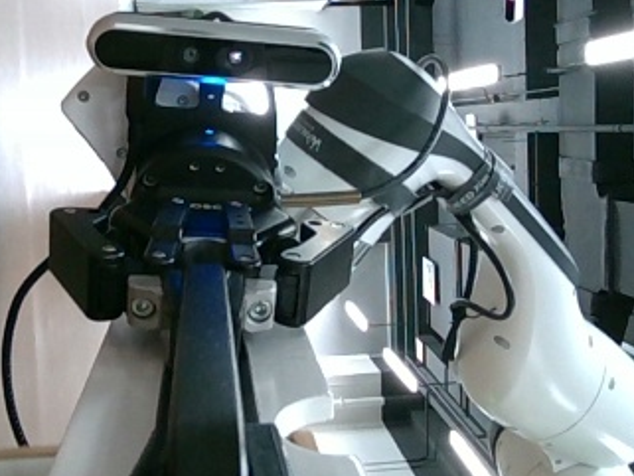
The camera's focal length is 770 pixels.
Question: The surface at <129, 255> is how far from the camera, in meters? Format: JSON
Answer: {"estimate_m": 0.270}

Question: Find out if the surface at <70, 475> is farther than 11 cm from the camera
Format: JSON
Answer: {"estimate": true}

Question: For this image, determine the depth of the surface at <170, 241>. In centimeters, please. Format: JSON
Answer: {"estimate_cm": 25.7}

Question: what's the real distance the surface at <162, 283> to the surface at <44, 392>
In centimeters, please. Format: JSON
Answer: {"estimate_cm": 50.5}

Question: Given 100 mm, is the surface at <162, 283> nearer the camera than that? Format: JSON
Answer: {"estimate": false}

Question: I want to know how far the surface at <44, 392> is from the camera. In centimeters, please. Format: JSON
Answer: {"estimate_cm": 69.4}

